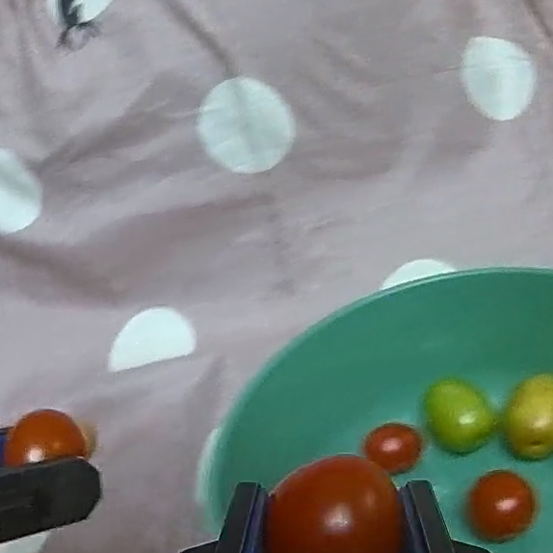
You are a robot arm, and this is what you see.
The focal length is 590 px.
Would sliding the green fruit at column 460, row 417 a little leftward in the image bring it nearer to the red tomato at column 332, row 526?
=> Yes
Scanning the image like a line of Arabic text, which would you come to first, the green fruit at column 460, row 417 or the red tomato at column 332, row 526?
=> The green fruit
If the red tomato at column 332, row 526 and the green fruit at column 460, row 417 were towed in a line straight toward the camera, would the red tomato at column 332, row 526 be in front?
=> Yes
